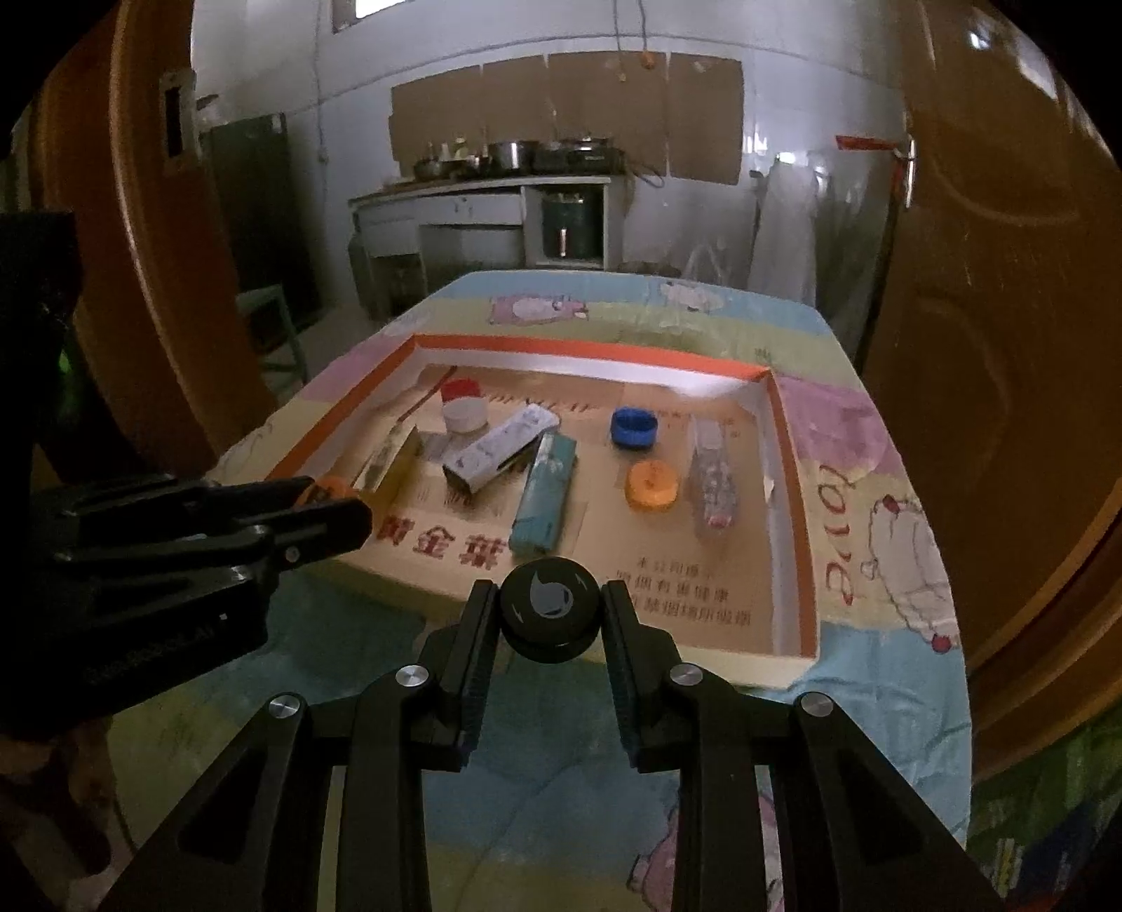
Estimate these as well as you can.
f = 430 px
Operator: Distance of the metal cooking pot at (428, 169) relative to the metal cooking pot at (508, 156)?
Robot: 38.6 cm
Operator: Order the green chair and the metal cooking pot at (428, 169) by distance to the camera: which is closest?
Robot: the green chair
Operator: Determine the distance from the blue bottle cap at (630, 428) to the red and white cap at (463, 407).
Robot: 11.2 cm
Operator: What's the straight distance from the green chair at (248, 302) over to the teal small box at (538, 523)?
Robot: 159.8 cm
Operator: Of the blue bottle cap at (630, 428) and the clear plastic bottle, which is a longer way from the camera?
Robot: the blue bottle cap
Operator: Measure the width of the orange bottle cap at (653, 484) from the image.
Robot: 2.9 cm
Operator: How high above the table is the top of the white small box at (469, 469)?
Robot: 1.9 cm
